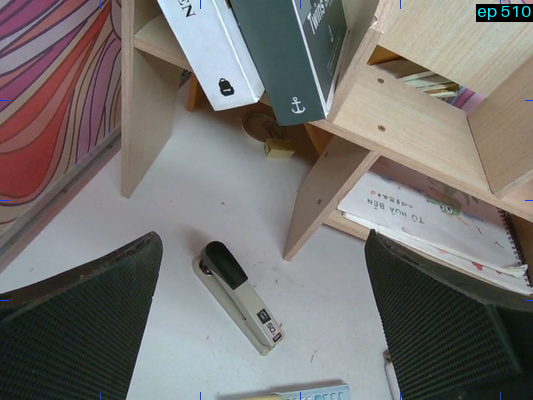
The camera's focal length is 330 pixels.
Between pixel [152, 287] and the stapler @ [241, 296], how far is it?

26.7 cm.

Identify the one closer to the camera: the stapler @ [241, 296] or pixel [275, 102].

Pixel [275, 102].

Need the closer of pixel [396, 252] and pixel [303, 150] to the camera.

Pixel [396, 252].

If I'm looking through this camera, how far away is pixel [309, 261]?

50.7 cm.

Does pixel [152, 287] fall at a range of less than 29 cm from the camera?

Yes.

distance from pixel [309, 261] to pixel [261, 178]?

16.7 cm.

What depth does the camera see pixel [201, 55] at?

23.2 cm.

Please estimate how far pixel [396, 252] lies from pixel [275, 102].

17.8 cm.

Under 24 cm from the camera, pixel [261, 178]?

No.

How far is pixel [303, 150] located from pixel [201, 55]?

44.0 cm.

